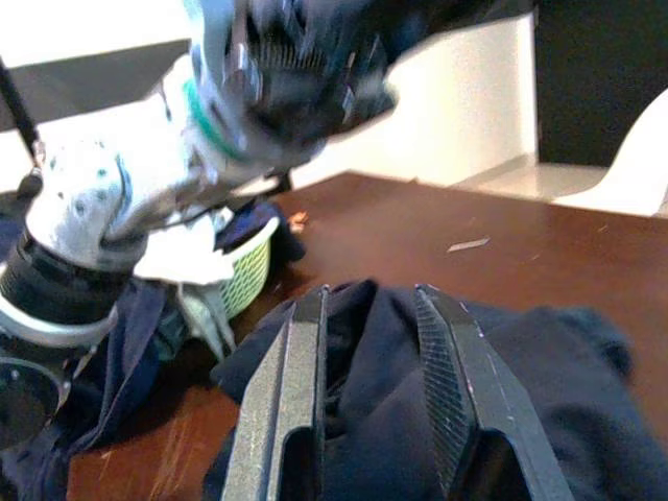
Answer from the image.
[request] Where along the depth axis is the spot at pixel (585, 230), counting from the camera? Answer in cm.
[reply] Approximately 46.3 cm.
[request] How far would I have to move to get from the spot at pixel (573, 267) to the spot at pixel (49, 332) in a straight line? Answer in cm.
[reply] approx 43.0 cm
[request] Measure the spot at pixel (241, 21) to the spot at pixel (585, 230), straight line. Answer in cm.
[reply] ~44.7 cm
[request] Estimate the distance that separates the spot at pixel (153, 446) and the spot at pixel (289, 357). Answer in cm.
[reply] Looks like 31.1 cm.
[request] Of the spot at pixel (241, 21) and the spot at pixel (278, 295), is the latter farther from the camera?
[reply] yes
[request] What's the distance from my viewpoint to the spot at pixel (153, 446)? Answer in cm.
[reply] Roughly 32.6 cm from the viewpoint.
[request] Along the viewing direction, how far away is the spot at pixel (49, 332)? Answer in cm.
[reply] The depth is 24.6 cm.
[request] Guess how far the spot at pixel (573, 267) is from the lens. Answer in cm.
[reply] Its depth is about 40.8 cm.
